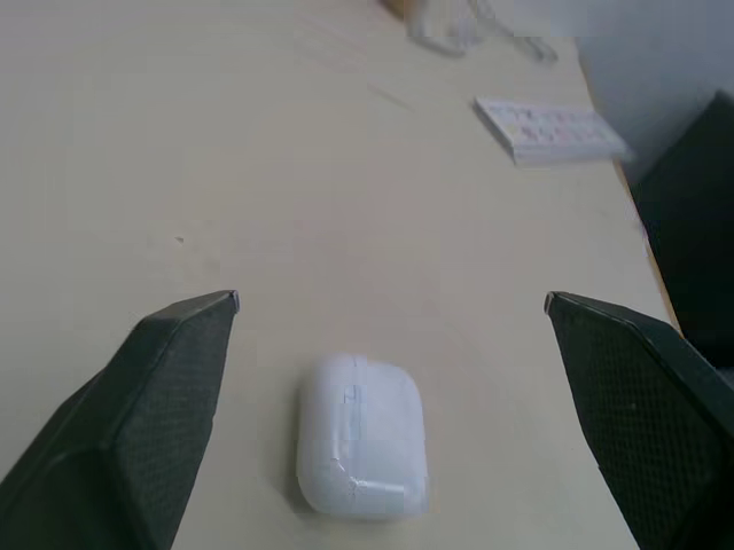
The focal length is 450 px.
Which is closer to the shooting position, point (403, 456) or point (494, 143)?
point (403, 456)

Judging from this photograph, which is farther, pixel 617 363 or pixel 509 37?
pixel 509 37

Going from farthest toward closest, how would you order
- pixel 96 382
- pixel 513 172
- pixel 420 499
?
pixel 513 172
pixel 420 499
pixel 96 382

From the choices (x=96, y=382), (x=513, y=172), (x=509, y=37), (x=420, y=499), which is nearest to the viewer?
(x=96, y=382)

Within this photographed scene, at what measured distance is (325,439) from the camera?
0.134 meters

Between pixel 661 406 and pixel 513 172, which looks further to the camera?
pixel 513 172

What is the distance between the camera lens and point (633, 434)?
0.070 m

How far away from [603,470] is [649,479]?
13mm

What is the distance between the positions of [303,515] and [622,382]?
105mm

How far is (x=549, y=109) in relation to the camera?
45.0cm

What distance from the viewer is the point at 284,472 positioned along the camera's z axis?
0.144 metres

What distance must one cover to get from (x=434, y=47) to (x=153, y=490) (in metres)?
0.489

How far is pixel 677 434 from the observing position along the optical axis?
0.061m

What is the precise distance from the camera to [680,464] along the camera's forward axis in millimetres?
60

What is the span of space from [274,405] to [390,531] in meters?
0.055

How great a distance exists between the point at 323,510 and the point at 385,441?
0.087 feet

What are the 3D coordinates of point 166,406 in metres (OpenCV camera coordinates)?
(-0.028, 0.019, 0.065)

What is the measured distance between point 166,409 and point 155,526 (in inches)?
0.62

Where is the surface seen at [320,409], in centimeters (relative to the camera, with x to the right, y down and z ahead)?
(-1.3, 4.2, 14.0)

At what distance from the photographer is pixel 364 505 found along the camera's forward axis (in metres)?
0.129

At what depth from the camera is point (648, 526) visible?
0.217 feet

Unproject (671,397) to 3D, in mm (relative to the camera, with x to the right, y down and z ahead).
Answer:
(43, 17, 62)

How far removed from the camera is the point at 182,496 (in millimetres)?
72
